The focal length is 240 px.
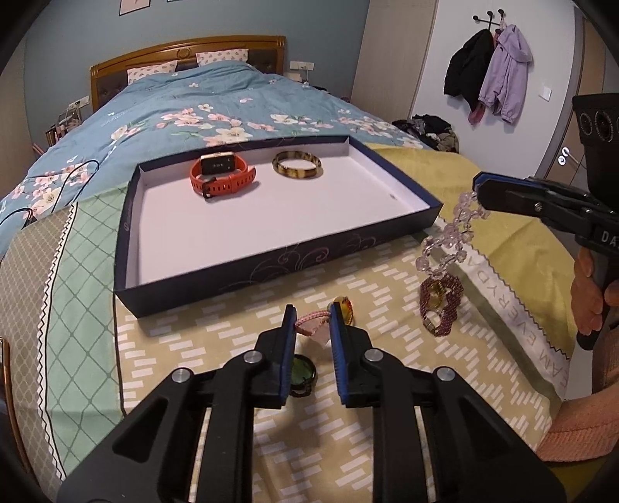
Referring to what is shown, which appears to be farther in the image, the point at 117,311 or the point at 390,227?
the point at 390,227

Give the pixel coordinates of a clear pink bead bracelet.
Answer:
(450,236)

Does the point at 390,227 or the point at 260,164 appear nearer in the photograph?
the point at 390,227

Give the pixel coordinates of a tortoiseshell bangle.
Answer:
(296, 165)

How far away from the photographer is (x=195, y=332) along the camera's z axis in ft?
0.433

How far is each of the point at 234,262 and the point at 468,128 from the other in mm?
1856

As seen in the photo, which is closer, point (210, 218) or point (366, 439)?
point (366, 439)

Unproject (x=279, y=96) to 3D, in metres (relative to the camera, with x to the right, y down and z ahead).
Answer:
(-0.161, -0.780, 1.024)

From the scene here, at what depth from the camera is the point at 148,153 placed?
0.385 m

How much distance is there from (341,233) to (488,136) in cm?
172.0

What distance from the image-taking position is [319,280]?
17.6 centimetres

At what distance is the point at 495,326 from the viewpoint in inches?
6.30

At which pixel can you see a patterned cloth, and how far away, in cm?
[358,438], 10.0 cm

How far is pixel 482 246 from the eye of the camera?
237 millimetres

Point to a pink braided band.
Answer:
(311, 321)

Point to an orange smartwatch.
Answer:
[220, 176]

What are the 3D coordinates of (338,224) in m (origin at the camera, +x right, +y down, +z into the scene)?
(0.025, -0.024, 0.223)

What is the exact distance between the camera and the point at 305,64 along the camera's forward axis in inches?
72.52

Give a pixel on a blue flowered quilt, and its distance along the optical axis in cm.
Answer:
(193, 108), 65.6 cm

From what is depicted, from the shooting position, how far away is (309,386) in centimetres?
11.7

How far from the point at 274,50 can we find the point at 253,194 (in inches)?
86.68

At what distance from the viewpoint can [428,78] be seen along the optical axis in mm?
1395

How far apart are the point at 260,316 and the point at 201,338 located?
0.041 metres
